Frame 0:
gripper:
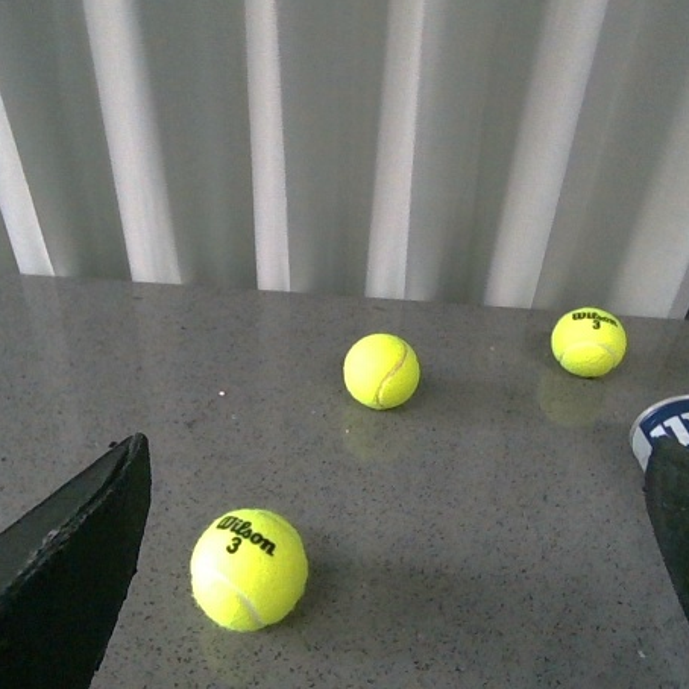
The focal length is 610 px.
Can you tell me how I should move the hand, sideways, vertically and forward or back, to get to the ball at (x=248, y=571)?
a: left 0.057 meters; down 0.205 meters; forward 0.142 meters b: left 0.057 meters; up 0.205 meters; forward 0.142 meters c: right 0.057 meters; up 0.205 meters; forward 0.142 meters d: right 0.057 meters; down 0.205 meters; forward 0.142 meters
a
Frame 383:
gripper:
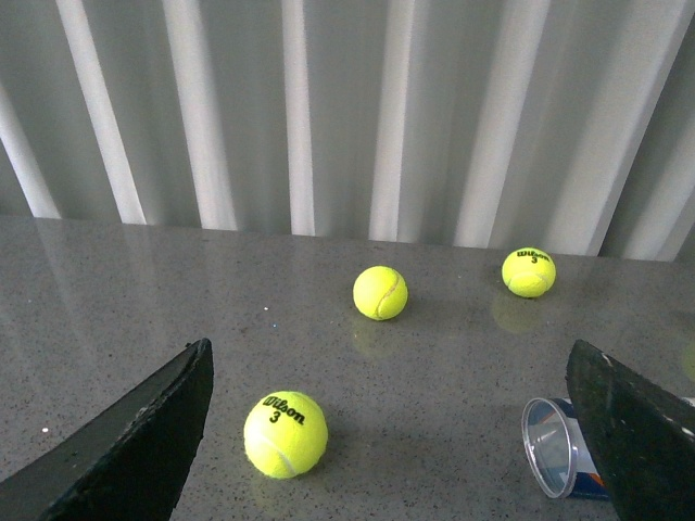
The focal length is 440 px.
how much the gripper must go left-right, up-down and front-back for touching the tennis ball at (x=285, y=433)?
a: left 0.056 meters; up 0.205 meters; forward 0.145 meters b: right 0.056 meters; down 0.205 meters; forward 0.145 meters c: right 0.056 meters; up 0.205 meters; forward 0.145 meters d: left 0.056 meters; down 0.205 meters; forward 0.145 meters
d
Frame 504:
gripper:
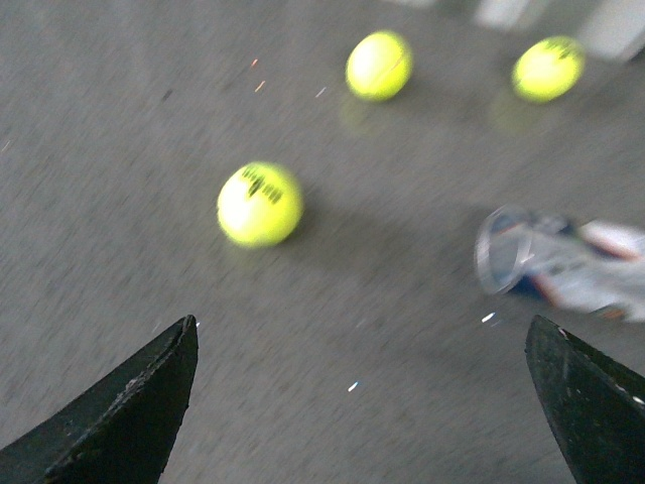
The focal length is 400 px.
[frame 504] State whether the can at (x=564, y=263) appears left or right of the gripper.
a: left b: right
b
